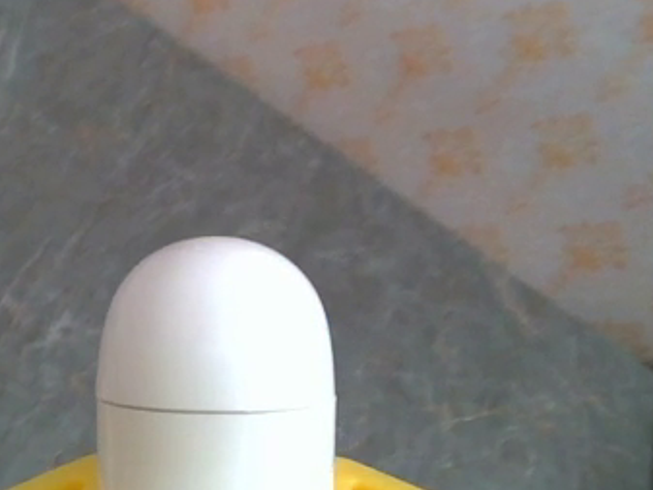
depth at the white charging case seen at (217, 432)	5.9 centimetres
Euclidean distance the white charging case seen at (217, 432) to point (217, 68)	66.0 centimetres
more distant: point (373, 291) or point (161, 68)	Point (161, 68)
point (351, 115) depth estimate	72.0 centimetres
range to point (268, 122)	65.5 centimetres
